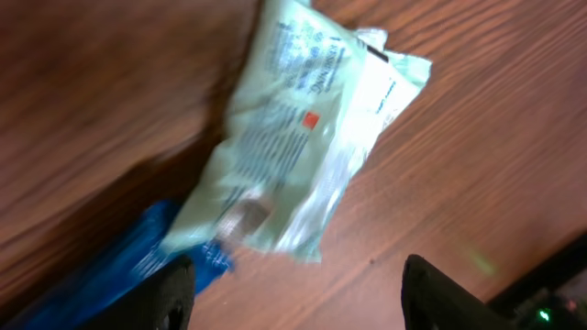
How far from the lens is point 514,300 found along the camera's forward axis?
1.081 ft

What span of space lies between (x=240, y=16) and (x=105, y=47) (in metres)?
0.051

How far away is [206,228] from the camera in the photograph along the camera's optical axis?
0.415 feet

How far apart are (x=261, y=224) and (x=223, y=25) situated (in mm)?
81

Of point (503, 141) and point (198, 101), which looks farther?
point (503, 141)

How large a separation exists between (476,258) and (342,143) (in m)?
0.249

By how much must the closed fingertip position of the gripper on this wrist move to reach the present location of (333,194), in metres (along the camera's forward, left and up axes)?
(0.019, -0.016, 0.023)

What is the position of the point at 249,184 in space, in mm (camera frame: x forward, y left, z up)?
(117, 18, -7)

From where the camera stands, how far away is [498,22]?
0.533 feet

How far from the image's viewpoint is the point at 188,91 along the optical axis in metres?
0.123

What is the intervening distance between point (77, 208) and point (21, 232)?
23mm

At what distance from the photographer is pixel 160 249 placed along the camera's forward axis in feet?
0.404

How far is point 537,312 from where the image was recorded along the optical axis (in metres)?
0.319

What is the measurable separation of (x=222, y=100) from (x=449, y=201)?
18.3cm

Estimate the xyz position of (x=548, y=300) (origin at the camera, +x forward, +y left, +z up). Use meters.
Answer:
(0.324, -0.279, -0.147)

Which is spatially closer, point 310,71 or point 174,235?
point 310,71

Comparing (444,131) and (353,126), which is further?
(444,131)

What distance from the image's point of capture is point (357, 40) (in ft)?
0.334

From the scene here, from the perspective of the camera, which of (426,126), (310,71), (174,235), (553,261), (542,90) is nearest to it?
(310,71)

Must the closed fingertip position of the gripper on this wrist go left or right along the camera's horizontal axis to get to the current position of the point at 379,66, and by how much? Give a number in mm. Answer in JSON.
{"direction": "right", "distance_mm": 31}

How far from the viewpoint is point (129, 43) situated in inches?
4.28

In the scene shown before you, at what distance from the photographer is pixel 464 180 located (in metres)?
0.217

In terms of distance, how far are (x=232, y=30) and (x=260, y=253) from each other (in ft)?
0.403

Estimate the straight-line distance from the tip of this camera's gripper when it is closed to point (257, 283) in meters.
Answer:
0.106

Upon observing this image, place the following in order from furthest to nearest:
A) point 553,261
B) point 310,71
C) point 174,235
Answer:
point 553,261
point 174,235
point 310,71

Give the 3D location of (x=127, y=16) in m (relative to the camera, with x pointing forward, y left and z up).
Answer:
(0.105, 0.060, 0.053)

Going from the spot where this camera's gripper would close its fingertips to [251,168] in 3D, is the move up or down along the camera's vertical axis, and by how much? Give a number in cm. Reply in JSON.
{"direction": "up", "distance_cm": 3.3}
